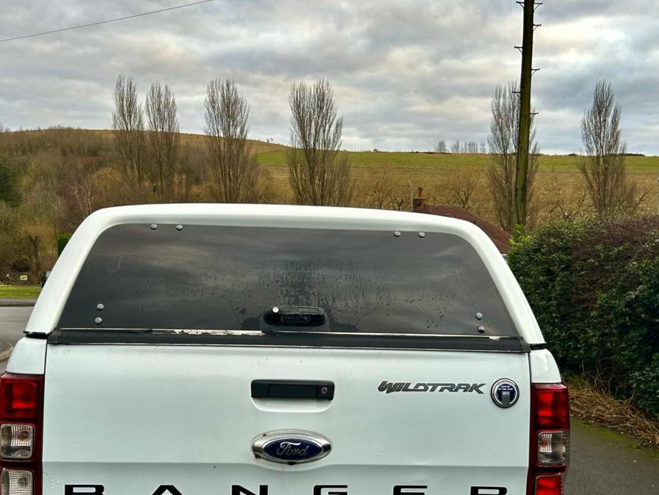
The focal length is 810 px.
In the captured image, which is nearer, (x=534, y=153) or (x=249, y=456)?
(x=249, y=456)

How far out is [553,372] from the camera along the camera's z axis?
2717 millimetres

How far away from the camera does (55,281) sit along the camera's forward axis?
278 cm

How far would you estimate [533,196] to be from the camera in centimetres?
5021

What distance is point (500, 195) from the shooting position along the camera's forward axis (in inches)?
1743

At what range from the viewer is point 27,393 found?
8.03 ft

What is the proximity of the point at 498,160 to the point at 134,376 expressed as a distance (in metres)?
44.2

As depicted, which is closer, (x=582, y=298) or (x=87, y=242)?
(x=87, y=242)

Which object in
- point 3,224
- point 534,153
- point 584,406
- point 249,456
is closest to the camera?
point 249,456

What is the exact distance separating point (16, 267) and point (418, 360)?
224 ft

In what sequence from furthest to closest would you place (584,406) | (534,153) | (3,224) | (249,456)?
(3,224), (534,153), (584,406), (249,456)

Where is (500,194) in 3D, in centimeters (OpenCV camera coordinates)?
(909, -279, 4440)

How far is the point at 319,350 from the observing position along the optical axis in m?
2.58

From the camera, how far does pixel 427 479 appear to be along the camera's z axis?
2.63m

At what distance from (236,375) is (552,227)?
8.74 metres

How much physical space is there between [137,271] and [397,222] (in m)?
0.97

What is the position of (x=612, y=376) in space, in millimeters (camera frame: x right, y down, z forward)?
(3109, 1424, 9098)

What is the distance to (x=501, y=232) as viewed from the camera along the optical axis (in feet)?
62.7

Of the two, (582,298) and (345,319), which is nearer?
(345,319)

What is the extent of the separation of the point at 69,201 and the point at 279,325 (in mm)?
58165

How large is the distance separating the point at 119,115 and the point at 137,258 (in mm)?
47988

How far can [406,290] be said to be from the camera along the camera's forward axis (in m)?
2.88

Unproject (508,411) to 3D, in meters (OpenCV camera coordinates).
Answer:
(0.58, 0.53, 2.64)
